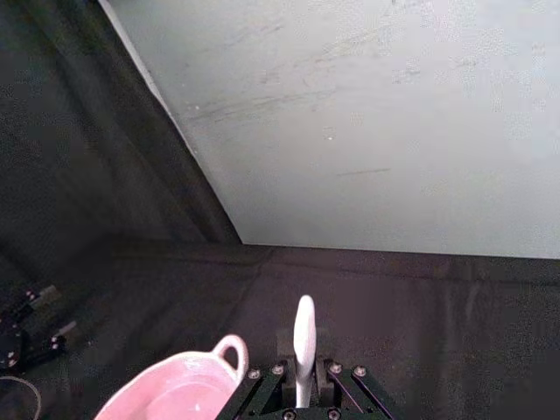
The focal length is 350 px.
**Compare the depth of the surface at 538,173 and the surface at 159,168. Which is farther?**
The surface at 159,168

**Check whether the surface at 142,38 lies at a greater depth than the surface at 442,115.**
Yes

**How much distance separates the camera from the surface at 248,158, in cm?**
Approximately 87.8 centimeters

